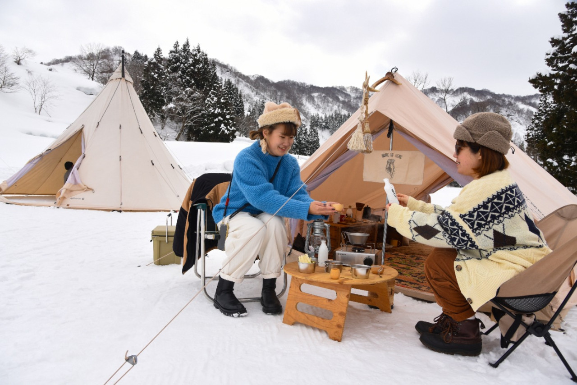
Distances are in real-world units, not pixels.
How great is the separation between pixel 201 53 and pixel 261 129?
2571 cm

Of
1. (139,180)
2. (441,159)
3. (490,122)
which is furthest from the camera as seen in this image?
(139,180)

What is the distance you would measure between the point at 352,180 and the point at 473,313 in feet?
11.3

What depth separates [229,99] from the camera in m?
26.3

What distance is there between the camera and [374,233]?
4.41 m

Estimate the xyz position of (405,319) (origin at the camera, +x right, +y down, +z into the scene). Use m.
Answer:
(0.78, 0.85, 2.30)

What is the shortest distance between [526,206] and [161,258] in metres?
3.01

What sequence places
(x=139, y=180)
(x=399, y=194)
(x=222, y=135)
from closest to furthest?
(x=399, y=194) < (x=139, y=180) < (x=222, y=135)

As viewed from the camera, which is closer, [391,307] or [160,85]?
[391,307]

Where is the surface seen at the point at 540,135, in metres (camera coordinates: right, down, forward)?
(11.15, -2.53, 15.21)

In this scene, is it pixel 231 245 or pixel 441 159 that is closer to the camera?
pixel 231 245

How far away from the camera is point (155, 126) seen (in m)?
24.9

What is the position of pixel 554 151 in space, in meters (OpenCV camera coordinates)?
(7.73, -1.20, 9.97)

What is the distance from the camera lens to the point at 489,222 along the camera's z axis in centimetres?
162

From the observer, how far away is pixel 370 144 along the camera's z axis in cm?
292

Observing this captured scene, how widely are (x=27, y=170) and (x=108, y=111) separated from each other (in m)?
2.48

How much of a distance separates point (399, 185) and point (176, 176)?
4727 mm

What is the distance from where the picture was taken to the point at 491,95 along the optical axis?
6569 cm

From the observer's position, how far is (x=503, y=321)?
176cm

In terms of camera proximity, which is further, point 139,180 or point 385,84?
point 139,180

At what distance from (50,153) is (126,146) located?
2143 mm

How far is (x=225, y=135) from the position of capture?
78.0 feet

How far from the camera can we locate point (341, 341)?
1919 millimetres
